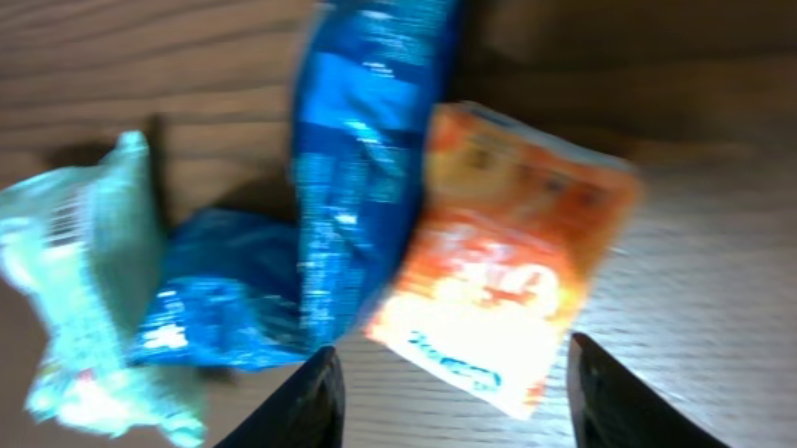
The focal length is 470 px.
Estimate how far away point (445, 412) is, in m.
0.167
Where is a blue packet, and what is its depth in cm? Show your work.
Position in the image: (380, 56)
Endpoints: (295, 129), (421, 156)
Apparent size = √((421 - 295)² + (156 - 129)²) = 129 px
Physical size ≈ 3.3 cm
Distance = focal length · physical size / apparent size = 470 · 3.3 / 129 = 12.0 cm
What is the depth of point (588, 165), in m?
0.107
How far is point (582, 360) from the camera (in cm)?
8.3
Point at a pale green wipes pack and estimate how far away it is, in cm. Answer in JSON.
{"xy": [73, 232], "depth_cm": 16.1}
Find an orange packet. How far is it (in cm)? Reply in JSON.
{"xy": [531, 197], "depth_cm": 10.6}
